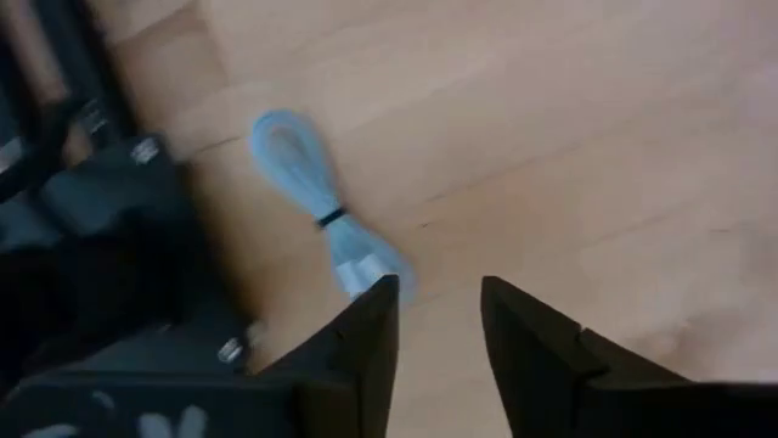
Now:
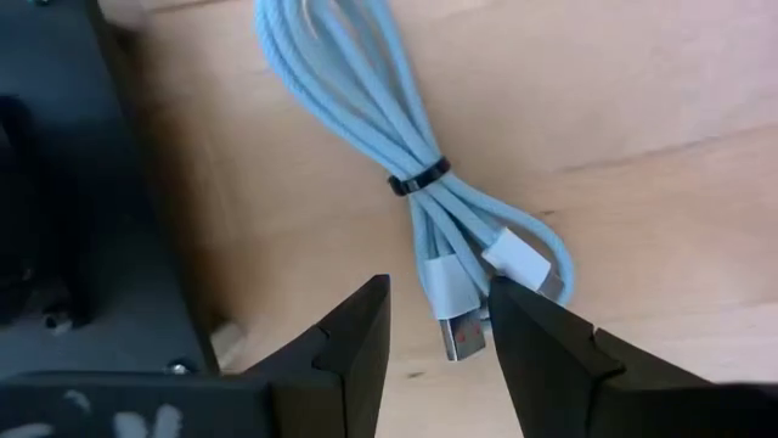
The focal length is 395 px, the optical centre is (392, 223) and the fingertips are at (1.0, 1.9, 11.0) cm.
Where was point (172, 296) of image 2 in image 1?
[223, 304]
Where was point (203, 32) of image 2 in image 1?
[222, 157]
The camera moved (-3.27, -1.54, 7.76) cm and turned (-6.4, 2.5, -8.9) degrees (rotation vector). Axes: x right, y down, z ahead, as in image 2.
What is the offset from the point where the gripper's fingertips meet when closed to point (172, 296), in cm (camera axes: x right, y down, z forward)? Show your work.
Same point in image 1: (223, 304)
Lens distortion: small
With the camera's turn undone = (223, 304) rotated by (6.4, -2.5, 8.9) degrees = (197, 232)
Parallax in y = 232 - 296 = -64 px
Pixels from centre = 232 - 223 = 9 px
Depth = (focal length * move down - pixels from centre * move ahead) / parallax = (395 * (-1.54) - 9 * 7.76) / (-64) = (-608.3 - 69.84) / (-64) = -678.14 / (-64) = 10.6 cm
Right of the camera = (x - centre x) * depth / focal length = (172 - 392) * 10.6 / 395 = -5.9 cm
Down from the camera = (y - centre y) * depth / focal length = (296 - 223) * 10.6 / 395 = 2.0 cm
Offset = (right, down, depth) - fingertips = (-5.9, 2.0, 10.6) - (1.0, 1.9, 11.0) = (-6.9, 0.1, -0.4) cm
Between the fingers? no
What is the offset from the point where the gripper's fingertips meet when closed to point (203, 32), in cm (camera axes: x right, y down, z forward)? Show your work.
Same point in image 1: (222, 157)
Lens distortion: small
With the camera's turn undone = (222, 157) rotated by (6.4, -2.5, 8.9) degrees = (212, 80)
Parallax in y = 80 - 32 = 48 px
Pixels from centre = 80 - 223 = -143 px
Depth = (focal length * move down - pixels from centre * move ahead) / parallax = (395 * (-1.54) - (-143) * 7.76) / 48 = (-608.3 - (-1109.68)) / 48 = 501.38 / 48 = 10.4 cm
Right of the camera = (x - centre x) * depth / focal length = (203 - 392) * 10.4 / 395 = -5.0 cm
Down from the camera = (y - centre y) * depth / focal length = (32 - 223) * 10.4 / 395 = -5.0 cm
Offset = (right, down, depth) - fingertips = (-5.0, -5.0, 10.4) - (1.0, 1.9, 11.0) = (-6.0, -6.9, -0.6) cm
Between the fingers? no
